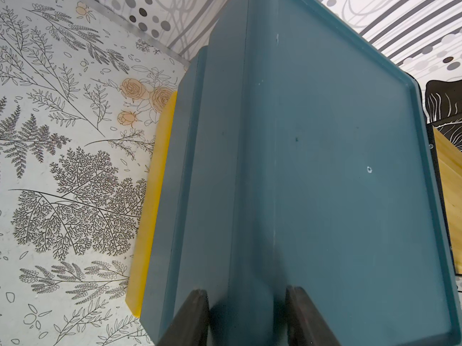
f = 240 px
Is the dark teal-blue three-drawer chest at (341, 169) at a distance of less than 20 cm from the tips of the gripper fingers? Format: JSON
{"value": true}

